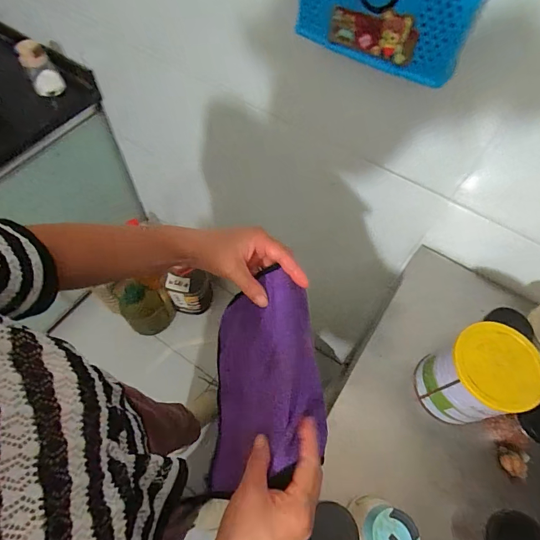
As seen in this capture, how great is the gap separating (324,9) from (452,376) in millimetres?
438

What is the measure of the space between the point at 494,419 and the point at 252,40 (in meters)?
0.647

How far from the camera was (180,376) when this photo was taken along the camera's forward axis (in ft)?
4.006

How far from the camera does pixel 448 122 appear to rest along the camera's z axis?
493 millimetres

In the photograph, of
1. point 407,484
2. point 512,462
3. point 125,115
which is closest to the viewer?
point 512,462

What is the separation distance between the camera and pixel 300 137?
0.665 m

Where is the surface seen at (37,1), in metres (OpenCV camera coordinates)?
(-0.477, -0.551, 0.737)

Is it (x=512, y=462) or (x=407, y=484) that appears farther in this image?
(x=407, y=484)

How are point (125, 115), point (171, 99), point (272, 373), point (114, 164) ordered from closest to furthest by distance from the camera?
1. point (272, 373)
2. point (171, 99)
3. point (125, 115)
4. point (114, 164)

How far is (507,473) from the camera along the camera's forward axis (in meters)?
0.471

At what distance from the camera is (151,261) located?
0.407 meters

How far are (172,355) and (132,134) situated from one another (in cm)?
71.0

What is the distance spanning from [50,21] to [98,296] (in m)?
0.773

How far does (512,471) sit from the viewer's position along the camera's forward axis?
46.8cm

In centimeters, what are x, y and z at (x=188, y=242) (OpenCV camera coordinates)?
(-8.9, -3.0, 39.2)

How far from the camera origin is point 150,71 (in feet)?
2.496

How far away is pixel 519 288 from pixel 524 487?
0.945ft

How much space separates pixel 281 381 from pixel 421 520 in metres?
0.331

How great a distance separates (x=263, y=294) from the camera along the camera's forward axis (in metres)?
0.387

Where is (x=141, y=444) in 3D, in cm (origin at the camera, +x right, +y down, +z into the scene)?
(-15.9, 21.6, 45.4)

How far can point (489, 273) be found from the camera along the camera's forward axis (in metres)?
0.605

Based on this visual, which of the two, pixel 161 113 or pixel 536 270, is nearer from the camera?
pixel 536 270

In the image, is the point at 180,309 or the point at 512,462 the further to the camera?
the point at 180,309
